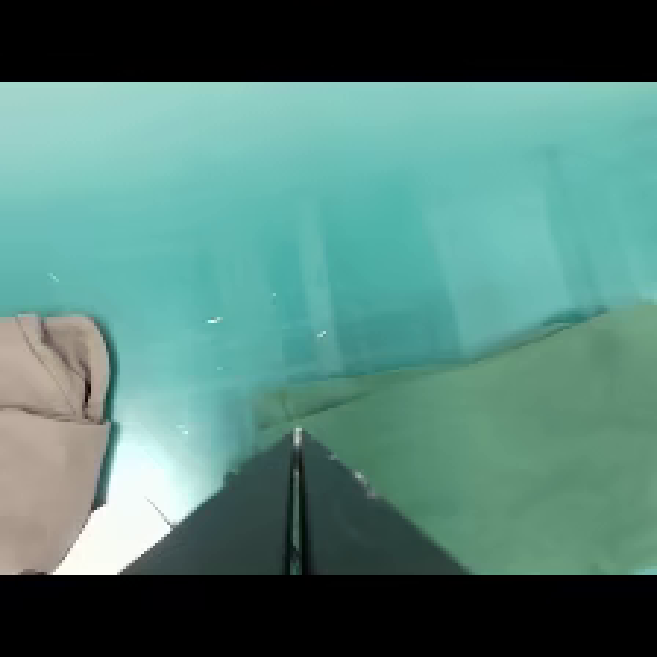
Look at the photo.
<question>How far off is the surface at (593, 324) from whoever took this picture, in inches? Roughly is fine.</question>
<answer>~20 inches</answer>
<question>depth of the surface at (324, 236)
In inches, please. Roughly is fine.</question>
<answer>~20 inches</answer>
<question>distance from the surface at (262, 420) to the surface at (467, 371), in inches? Roughly is fine.</question>
<answer>~6 inches</answer>
<question>Tell me how far into the scene the surface at (444, 212) sits, measured from the camera. In inches, please. Roughly is fine.</question>
<answer>~21 inches</answer>
<question>Now find how far the surface at (593, 324) is from the surface at (30, 227). In inches, please. Roughly is fine.</question>
<answer>~16 inches</answer>
<question>Find the distance between the surface at (444, 212) and the surface at (324, 236). In inches, please. Roughly is fine.</question>
<answer>~4 inches</answer>
<question>What distance is the surface at (215, 385) from the camera at, in inches? Roughly is fine.</question>
<answer>~19 inches</answer>
<question>What is the depth value of the surface at (467, 371), in inches? Roughly is fine.</question>
<answer>~20 inches</answer>
